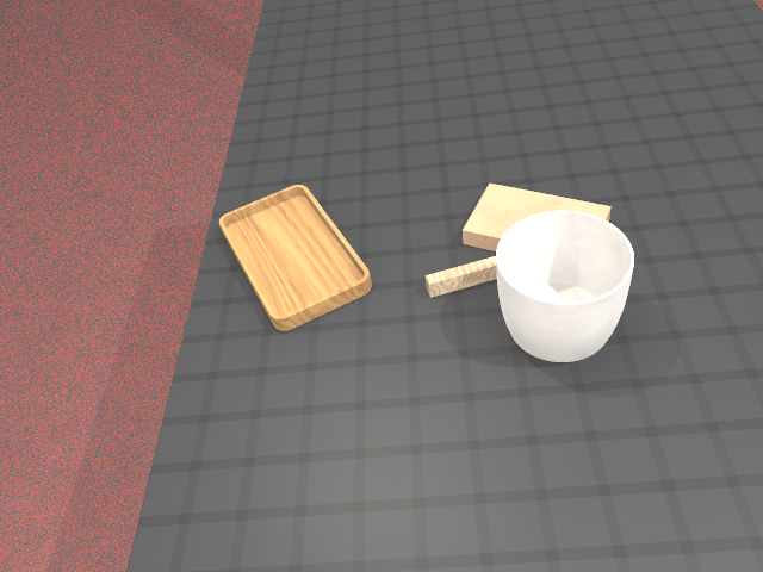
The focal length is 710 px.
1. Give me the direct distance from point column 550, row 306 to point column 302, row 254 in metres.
Approximately 0.260 metres.
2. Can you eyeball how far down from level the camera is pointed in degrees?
Approximately 46°.
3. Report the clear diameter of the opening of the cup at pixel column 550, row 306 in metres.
Approximately 0.093 metres.
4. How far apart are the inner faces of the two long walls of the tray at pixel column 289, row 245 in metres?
Approximately 0.086 metres.
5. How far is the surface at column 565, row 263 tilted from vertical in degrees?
Approximately 9°.
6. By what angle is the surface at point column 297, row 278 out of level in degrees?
Approximately 0°.
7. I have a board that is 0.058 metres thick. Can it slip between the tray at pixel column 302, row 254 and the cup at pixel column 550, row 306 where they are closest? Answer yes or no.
Yes.
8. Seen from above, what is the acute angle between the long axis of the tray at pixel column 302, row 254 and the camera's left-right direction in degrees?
Approximately 63°.
